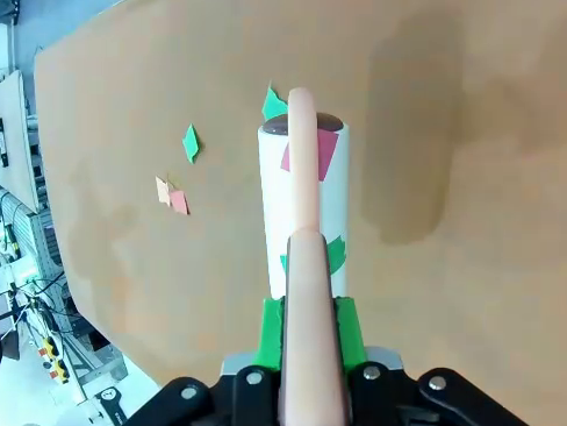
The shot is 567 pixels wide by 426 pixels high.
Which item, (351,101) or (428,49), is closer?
(428,49)

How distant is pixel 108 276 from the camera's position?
682 millimetres

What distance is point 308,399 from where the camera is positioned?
99 millimetres

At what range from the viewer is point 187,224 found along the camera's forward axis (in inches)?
17.82

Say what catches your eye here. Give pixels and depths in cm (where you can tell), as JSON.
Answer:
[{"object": "green scrap", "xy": [337, 254]}, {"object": "pink scrap", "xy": [327, 154], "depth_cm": 17.3}]

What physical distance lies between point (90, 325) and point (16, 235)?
2.148ft

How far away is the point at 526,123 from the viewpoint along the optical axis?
0.198 m

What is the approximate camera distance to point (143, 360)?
676mm

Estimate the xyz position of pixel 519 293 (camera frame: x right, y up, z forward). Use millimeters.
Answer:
(142, -48, 222)

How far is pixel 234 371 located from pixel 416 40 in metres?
0.211

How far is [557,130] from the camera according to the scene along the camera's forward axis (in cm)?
18.7

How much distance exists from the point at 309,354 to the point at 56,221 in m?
0.903

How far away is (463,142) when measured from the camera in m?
0.227

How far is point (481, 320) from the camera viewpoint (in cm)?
24.3

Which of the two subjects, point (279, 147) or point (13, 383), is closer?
point (279, 147)

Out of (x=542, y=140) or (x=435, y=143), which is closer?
(x=542, y=140)

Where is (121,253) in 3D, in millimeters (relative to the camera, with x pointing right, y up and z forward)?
(-248, -59, 608)

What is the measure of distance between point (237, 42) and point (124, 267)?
1.361 ft
